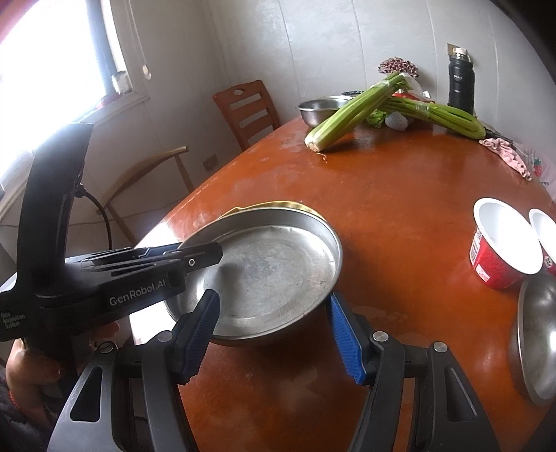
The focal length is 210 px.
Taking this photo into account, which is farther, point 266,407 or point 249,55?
point 249,55

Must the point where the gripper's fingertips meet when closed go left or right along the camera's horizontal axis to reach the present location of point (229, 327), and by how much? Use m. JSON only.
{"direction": "left", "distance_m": 0.031}

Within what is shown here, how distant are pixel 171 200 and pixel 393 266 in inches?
41.26

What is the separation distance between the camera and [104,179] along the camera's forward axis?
2.218 ft

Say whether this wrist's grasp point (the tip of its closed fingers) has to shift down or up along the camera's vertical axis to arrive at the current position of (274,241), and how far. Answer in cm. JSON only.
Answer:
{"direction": "up", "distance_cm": 3.3}

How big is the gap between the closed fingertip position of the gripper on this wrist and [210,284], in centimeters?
6.7

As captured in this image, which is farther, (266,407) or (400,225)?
(400,225)

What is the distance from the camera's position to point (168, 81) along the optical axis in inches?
30.74

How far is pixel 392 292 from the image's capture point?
0.171 metres

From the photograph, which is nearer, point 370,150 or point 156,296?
point 156,296

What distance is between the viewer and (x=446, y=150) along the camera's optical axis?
1.122ft

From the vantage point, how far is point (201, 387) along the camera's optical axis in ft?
0.468

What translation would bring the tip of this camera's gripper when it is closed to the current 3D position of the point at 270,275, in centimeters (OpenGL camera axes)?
(-0.4, 0.8, -3.7)

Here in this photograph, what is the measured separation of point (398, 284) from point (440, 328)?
0.201ft

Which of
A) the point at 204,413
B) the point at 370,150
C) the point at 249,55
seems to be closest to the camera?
the point at 204,413

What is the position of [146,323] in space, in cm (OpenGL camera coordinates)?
(-14.3, -9.5, -19.7)

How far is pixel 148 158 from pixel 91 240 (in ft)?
1.462

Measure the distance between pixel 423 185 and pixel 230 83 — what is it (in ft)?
4.561

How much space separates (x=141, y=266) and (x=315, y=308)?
0.313ft

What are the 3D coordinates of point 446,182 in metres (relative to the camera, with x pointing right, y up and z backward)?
(0.287, 0.093, -0.264)

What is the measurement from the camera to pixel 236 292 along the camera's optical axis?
16.1cm

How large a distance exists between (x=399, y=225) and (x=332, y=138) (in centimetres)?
23.9

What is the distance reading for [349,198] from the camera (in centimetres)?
27.9

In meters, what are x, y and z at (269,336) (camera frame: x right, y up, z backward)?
(-0.002, -0.053, -0.108)

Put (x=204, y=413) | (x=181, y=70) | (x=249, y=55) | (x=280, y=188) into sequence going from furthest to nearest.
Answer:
(x=249, y=55), (x=181, y=70), (x=280, y=188), (x=204, y=413)

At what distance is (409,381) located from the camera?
112 millimetres

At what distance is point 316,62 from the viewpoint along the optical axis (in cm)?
85.6
